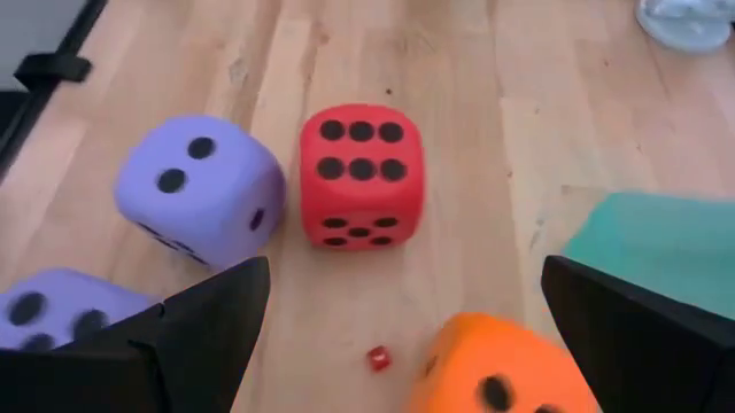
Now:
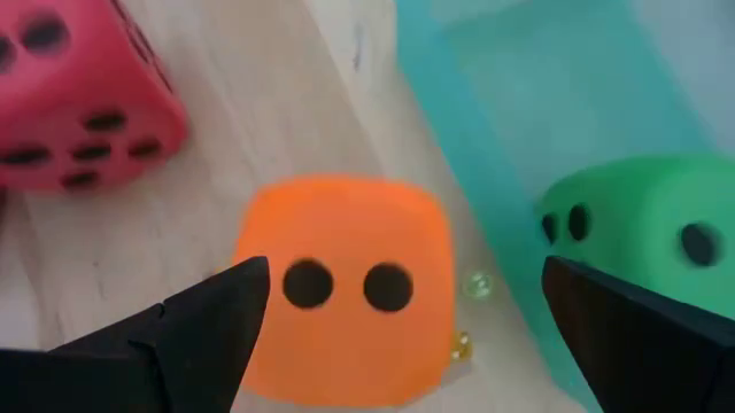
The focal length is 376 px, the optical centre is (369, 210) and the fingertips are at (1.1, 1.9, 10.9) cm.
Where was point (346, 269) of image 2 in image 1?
[525, 394]
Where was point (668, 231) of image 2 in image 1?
out of view
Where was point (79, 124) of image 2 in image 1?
[374, 219]
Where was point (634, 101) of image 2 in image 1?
out of view
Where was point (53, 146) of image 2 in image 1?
[349, 224]
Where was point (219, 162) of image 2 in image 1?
[411, 266]
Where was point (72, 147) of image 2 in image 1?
[355, 228]
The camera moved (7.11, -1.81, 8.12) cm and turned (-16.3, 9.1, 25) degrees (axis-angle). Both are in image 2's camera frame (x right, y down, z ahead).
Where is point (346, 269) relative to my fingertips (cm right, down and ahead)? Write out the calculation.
Same point in image 1: (525, 394)
Lens distortion: small
Corrected for the turn = (525, 394) rotated by (16.3, -9.1, -25) degrees = (486, 212)
Parallax in x = 486 - 346 = 140 px
Pixels from centre = 486 - 369 = 117 px
Depth = (focal length * move right - pixels from centre * move ahead) / parallax = (376 * 7.11 - 117 * 8.12) / 140 = (2673.36 - 950.04) / 140 = 1723.32 / 140 = 12.3 cm
Right of the camera = (x - centre x) * depth / focal length = (346 - 369) * 12.3 / 376 = -0.8 cm
Down from the camera = (y - centre y) * depth / focal length = (269 - 210) * 12.3 / 376 = 1.9 cm
From the fingertips = (right, down, depth) - fingertips = (-0.8, 1.9, 12.3) - (1.1, 1.9, 10.9) = (-1.9, 0.0, 1.4) cm
Between the fingers? maybe
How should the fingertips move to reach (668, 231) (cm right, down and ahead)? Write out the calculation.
Same point in image 1: out of view, so can't triangulate
Depth by eye ≈ 12.0 cm
Right of the camera ≈ 9.7 cm
Down from the camera ≈ 0.7 cm
From the fingertips = (right, down, depth) - fingertips = (9.7, 0.7, 12.0) - (1.1, 1.9, 10.9) = (8.6, -1.2, 1.1) cm
Between the fingers? no
